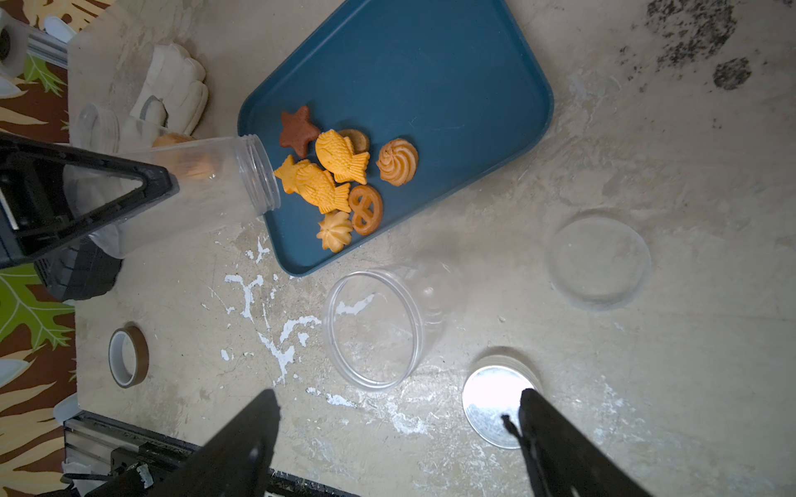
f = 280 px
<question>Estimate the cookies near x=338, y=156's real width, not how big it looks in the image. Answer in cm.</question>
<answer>Approx. 3.2 cm</answer>
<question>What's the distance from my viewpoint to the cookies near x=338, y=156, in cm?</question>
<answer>Approx. 26.8 cm</answer>
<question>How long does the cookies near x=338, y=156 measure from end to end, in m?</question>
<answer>Approx. 0.061 m</answer>
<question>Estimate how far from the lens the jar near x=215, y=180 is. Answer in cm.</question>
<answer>Approx. 21.3 cm</answer>
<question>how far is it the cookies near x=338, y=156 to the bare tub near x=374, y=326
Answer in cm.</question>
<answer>Approx. 17.1 cm</answer>
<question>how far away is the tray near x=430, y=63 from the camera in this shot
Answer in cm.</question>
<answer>Approx. 26.1 cm</answer>
